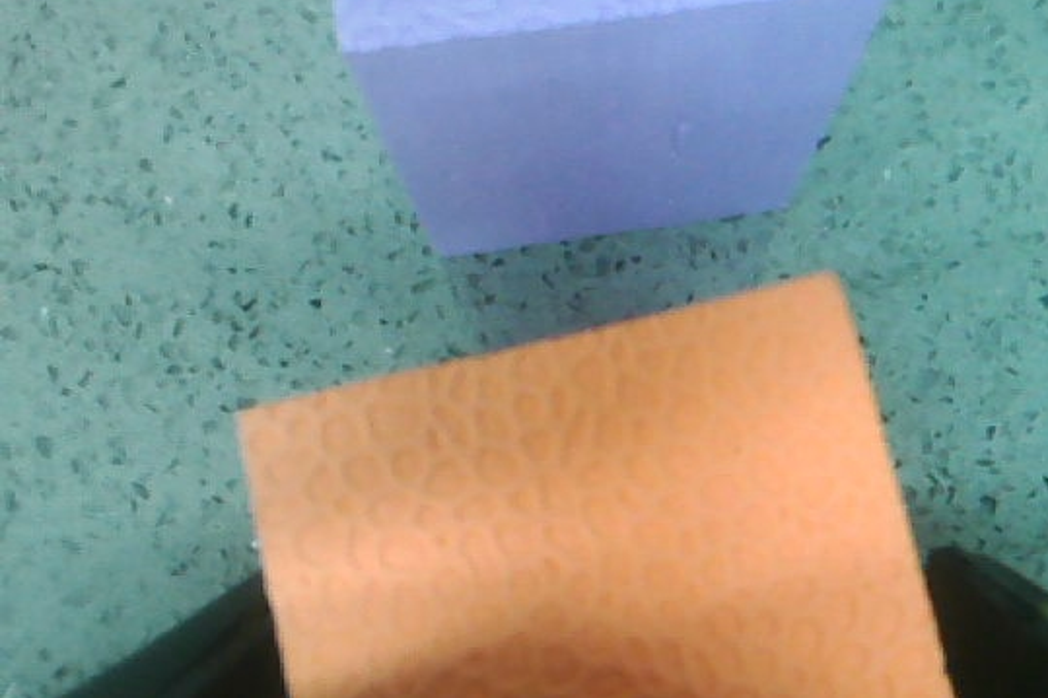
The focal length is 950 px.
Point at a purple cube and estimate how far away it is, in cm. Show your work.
Location: (555, 109)
Opposite edges: (376, 116), (831, 116)
Size in pixels = 831 - 376 = 455 px
True size ≈ 5.9 cm
Depth = focal length × true size / size in pixels = 950 × 5.9 / 455 = 12.3 cm
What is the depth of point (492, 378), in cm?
8.9
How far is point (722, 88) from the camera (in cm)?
11.6
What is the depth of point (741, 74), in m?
0.113
